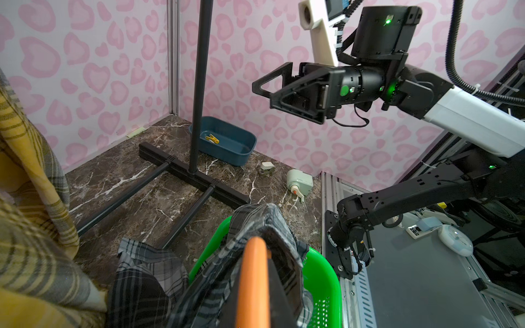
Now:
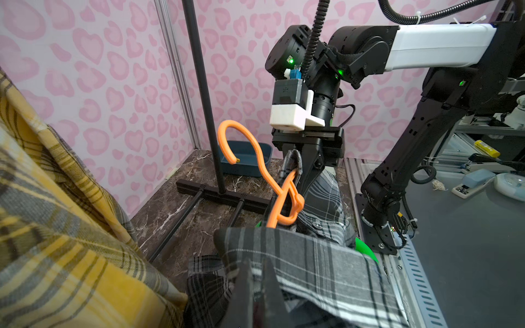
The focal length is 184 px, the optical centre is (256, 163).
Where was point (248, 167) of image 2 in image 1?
[226, 153]
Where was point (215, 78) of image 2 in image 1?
[215, 42]
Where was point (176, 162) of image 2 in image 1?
[145, 122]
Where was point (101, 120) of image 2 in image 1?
[54, 33]
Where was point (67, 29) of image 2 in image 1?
out of view
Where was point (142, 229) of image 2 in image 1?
[81, 188]
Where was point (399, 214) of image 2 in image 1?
[361, 241]
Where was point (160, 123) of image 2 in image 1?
[136, 69]
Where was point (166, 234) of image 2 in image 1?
[112, 203]
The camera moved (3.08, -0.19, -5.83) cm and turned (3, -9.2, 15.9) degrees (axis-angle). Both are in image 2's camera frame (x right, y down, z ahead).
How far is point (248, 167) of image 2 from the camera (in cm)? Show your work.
In image 1: (226, 153)
Lens distortion: small
Corrected for the turn = (226, 153) rotated by (-3, 9.2, -15.9) degrees = (255, 167)
Parallax in x = 255 - 248 = 7 px, too small to triangulate
Estimated depth ≈ 71.2 cm
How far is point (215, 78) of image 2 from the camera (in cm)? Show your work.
In image 1: (215, 42)
Lens distortion: small, but non-square pixels can throw off triangulation
Estimated depth ≈ 77.6 cm
